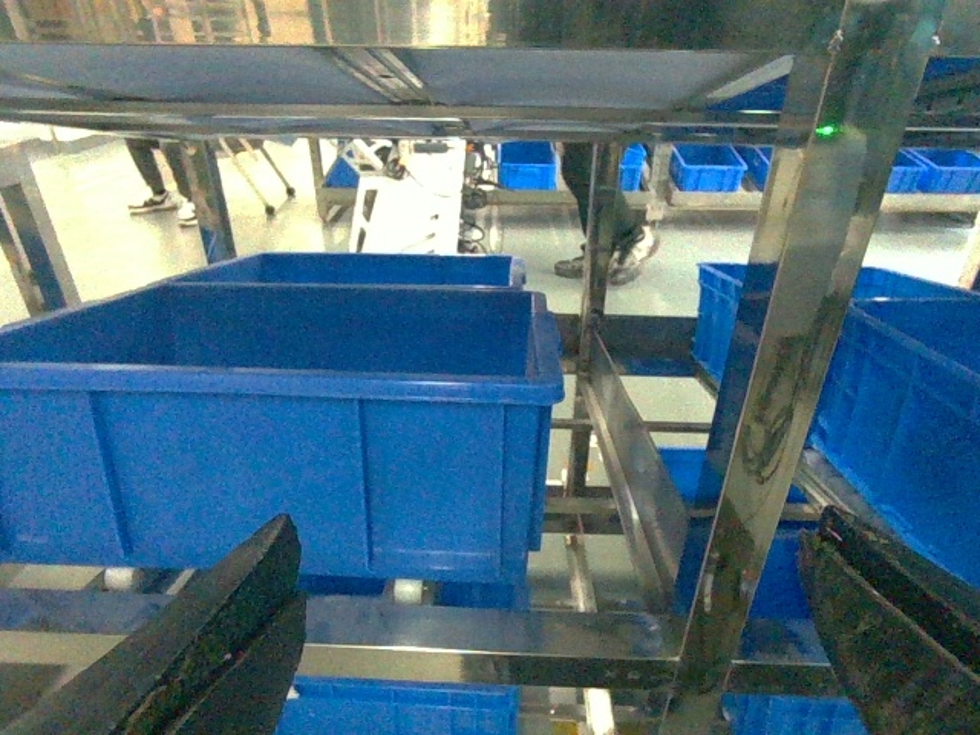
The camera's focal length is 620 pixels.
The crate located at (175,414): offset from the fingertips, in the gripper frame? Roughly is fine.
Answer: 24 centimetres left, 17 centimetres down and 29 centimetres forward
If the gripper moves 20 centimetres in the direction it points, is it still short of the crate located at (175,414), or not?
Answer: yes
